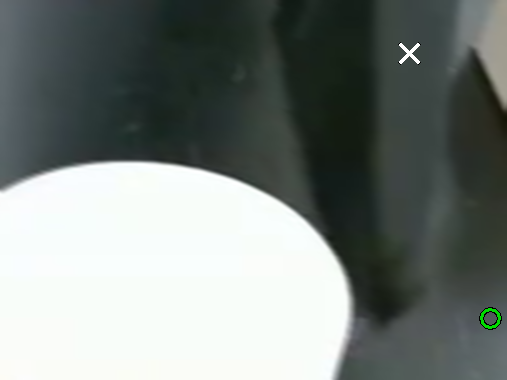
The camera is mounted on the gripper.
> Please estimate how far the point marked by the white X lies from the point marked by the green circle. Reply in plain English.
The segment joining the point marked by the white X and the point marked by the green circle has a length of 26.5 centimetres.
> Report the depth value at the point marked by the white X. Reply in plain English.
The point marked by the white X is at a depth of 10.9 centimetres.
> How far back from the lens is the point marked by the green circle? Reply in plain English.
Seen from the camera, the point marked by the green circle lies at a depth of 35.5 centimetres.
